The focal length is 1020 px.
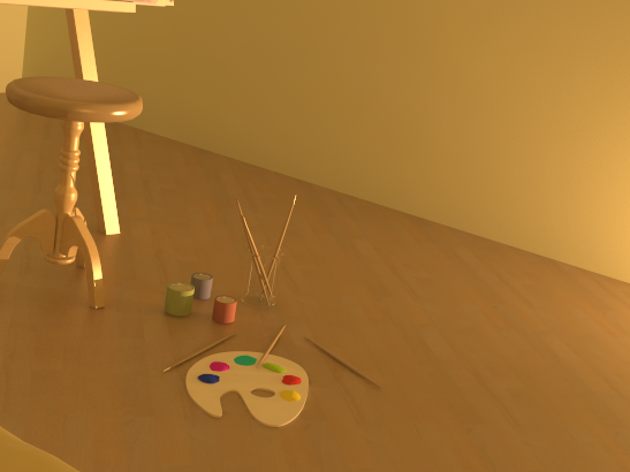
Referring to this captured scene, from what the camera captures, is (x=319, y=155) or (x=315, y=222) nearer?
(x=315, y=222)

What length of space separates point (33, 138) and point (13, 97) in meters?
1.81

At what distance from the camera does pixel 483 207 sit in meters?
3.95

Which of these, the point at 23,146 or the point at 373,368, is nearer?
the point at 373,368

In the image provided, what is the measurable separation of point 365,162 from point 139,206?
1.00 metres

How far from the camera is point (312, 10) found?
13.8 feet

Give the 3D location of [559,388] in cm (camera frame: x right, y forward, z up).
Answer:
(65, 270, -40)

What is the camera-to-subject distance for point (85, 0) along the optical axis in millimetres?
3067

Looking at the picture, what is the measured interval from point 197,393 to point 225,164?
86.0 inches

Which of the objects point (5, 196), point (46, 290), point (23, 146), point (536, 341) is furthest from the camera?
point (23, 146)

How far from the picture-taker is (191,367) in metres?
2.49

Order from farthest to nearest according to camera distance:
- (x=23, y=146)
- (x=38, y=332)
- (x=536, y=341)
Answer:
1. (x=23, y=146)
2. (x=536, y=341)
3. (x=38, y=332)

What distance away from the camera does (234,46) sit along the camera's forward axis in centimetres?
445

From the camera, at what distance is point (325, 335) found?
2809 millimetres

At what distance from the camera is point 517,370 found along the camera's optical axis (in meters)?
2.78

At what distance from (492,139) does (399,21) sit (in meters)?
0.61

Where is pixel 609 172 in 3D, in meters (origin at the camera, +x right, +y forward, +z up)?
(1.07, 3.65, 0.23)

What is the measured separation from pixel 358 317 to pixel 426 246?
0.83m

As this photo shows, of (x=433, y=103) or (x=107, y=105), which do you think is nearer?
(x=107, y=105)

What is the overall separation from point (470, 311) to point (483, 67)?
1124 mm

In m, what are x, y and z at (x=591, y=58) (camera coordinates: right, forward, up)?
(1.00, 3.61, 0.64)

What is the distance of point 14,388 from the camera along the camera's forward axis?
2277mm

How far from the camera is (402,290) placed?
3.25 m
